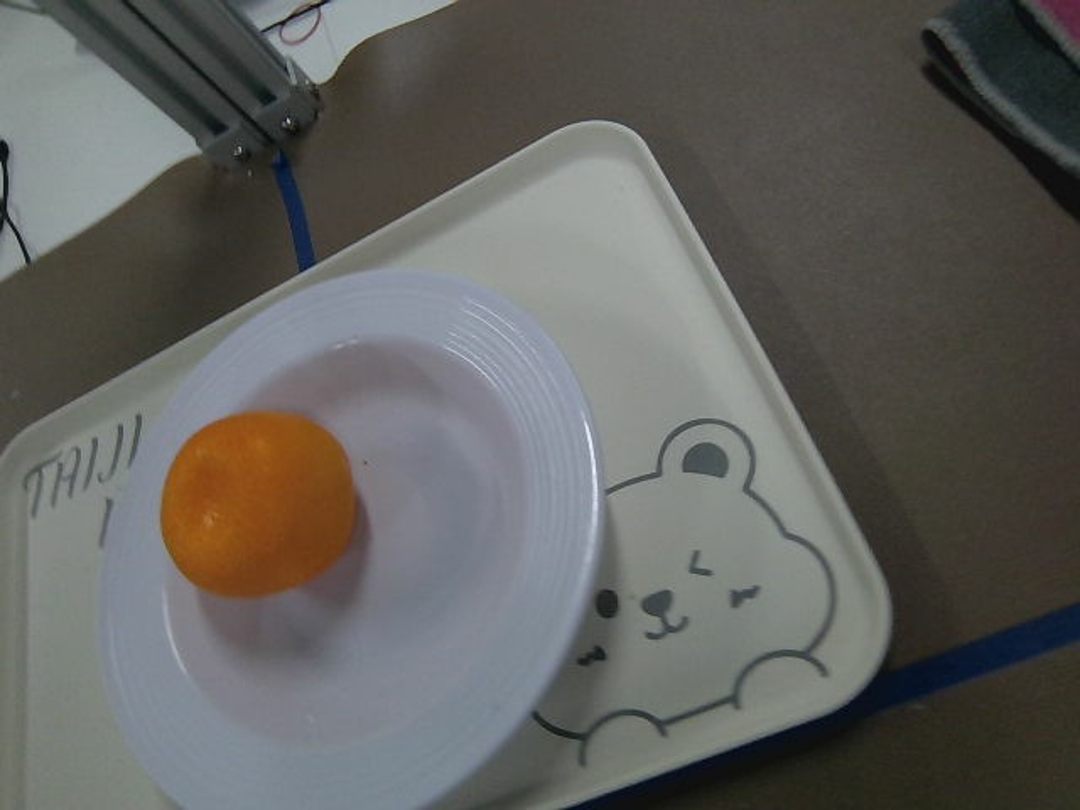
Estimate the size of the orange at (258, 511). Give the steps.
Actual span ≈ 6.4 cm
Opposite edges: (258, 412), (258, 594)
Span in the image = 594 - 412 = 182 px
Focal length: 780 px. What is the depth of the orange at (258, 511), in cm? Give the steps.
Distance from the camera = focal length × actual span / span in the image = 780 × 6.4 / 182 = 27.4 cm
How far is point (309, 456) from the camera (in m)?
0.278
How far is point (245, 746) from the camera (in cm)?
26.8
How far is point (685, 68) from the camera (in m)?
0.355
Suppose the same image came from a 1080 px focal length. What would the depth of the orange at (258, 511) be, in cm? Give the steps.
Distance from the camera = focal length × actual span / span in the image = 1080 × 6.4 / 182 = 38.0 cm
